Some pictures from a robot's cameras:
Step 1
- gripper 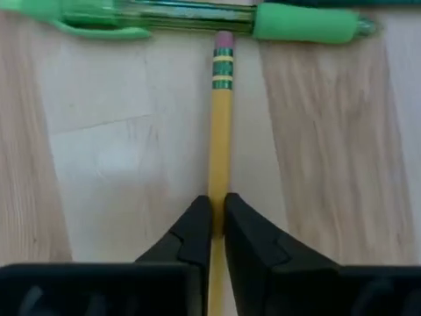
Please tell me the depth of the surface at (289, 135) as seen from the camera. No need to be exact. approximately 4 inches
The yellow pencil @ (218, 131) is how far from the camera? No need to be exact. approximately 3 inches
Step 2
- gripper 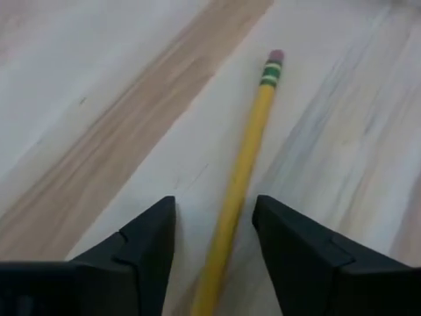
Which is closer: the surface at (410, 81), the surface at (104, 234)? the surface at (104, 234)
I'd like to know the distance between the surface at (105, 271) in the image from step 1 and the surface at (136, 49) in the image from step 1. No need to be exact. approximately 3 inches
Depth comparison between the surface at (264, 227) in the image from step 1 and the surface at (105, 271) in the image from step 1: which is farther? the surface at (264, 227) in the image from step 1
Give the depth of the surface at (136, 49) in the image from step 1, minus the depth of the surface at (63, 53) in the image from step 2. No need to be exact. -1 inch
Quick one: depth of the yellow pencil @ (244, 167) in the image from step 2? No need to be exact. approximately 4 inches
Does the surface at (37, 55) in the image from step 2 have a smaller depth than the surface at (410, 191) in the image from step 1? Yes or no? no
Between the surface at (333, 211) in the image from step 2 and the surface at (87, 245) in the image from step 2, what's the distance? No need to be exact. approximately 3 inches
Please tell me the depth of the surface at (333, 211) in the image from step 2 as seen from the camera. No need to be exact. approximately 4 inches
